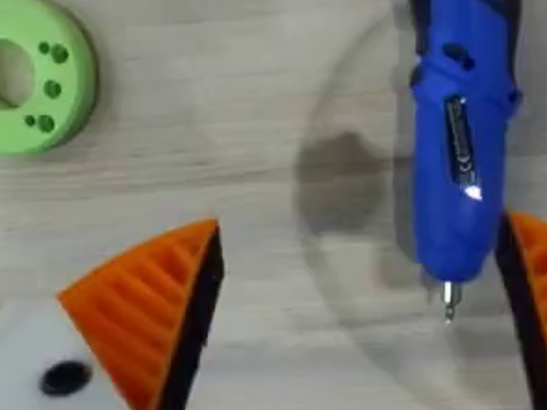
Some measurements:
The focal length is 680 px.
- the wooden desk @ (204,99) z-depth (millimeters): 387
- the point at (141,188) depth (millimeters): 402
- distance from camera to the blue screwdriver @ (462,82) (millimeters): 323
- the green holed disc @ (13,73) / the blue screwdriver @ (462,82) distance (millimeters): 250
- real distance the point at (381,19) to the wooden desk @ (204,99) (millimeters): 107
